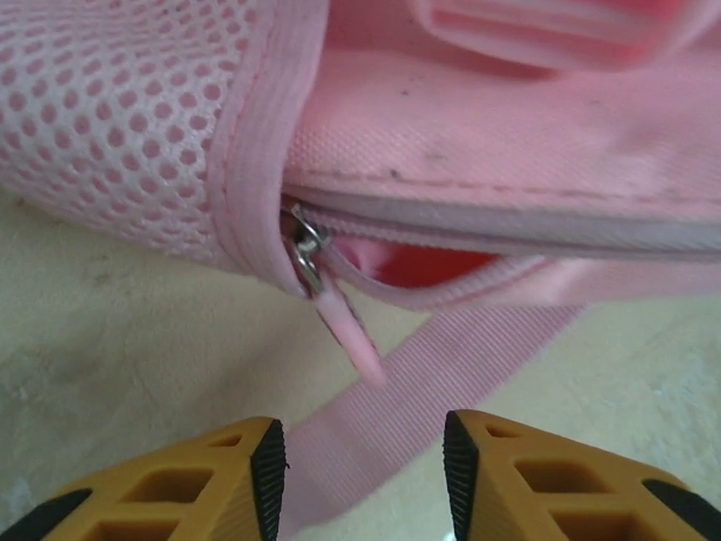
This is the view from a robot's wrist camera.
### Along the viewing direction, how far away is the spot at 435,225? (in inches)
2.5in

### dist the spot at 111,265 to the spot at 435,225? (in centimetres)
12.5cm

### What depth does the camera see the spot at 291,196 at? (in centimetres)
6.8cm

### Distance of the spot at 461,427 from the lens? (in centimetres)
8.1cm

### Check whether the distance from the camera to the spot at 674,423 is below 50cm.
Yes

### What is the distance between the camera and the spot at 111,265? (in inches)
5.8in

